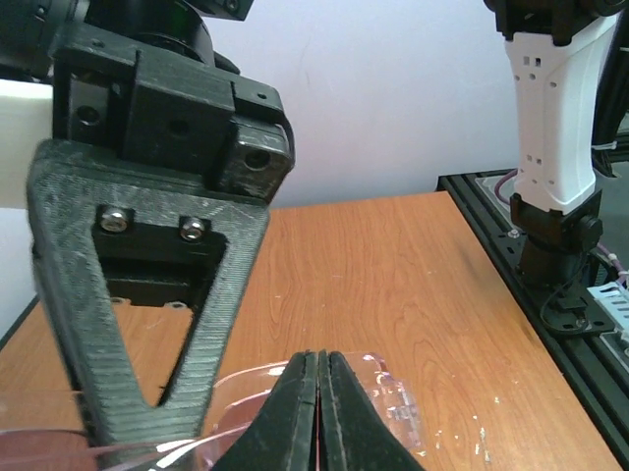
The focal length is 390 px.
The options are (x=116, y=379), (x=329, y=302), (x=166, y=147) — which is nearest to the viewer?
(x=116, y=379)

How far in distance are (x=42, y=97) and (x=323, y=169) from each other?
66.0cm

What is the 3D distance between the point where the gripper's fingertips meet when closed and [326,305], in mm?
438

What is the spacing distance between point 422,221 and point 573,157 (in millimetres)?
307

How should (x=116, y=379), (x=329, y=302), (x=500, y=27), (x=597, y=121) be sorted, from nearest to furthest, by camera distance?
1. (x=116, y=379)
2. (x=500, y=27)
3. (x=329, y=302)
4. (x=597, y=121)

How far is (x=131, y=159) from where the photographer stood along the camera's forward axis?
0.111 metres

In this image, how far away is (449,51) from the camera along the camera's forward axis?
647 millimetres

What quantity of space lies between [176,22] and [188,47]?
1.7cm

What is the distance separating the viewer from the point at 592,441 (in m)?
0.353

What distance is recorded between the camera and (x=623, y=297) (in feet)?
1.571

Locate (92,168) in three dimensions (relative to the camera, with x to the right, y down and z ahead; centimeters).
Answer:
(-5.9, -1.9, 10.3)

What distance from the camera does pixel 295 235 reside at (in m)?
0.674

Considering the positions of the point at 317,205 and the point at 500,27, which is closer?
the point at 500,27

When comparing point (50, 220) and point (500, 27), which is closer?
point (50, 220)

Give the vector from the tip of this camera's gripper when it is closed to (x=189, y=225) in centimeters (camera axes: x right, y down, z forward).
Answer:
(-3.7, -3.8, 1.7)

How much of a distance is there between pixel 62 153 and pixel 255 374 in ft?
1.271

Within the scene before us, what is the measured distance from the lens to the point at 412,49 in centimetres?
64.4

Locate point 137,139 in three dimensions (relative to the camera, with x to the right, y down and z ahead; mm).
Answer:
(-49, -27, 107)

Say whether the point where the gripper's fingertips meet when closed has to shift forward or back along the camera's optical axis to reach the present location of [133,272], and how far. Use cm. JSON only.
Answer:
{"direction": "forward", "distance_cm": 3.0}

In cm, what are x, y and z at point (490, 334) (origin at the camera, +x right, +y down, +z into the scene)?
(21.7, 11.8, 46.1)

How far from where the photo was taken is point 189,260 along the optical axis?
0.404 ft

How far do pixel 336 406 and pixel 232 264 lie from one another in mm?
59

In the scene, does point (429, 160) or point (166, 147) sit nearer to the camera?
point (166, 147)

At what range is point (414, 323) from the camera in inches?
19.20

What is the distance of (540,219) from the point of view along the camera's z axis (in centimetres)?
43.6

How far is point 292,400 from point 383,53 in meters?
0.681

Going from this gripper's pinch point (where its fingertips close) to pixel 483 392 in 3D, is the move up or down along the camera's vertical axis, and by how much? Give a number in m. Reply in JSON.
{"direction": "down", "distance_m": 0.130}
